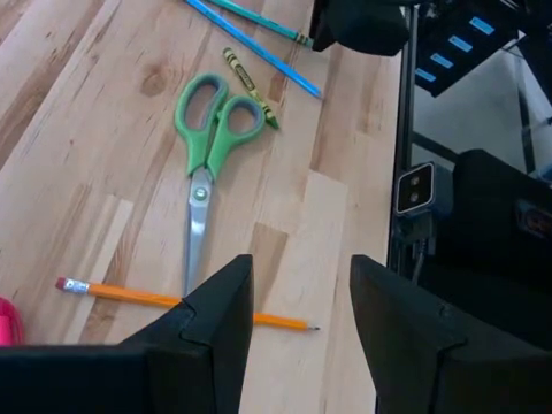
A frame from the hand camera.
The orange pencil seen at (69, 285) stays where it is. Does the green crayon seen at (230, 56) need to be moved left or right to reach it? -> left
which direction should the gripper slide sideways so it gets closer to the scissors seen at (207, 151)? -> left
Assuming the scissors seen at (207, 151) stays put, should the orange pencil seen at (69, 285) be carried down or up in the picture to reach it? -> up
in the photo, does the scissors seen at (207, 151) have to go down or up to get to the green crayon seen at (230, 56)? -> up
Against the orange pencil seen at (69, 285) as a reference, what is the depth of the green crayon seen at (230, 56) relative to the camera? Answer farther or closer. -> farther
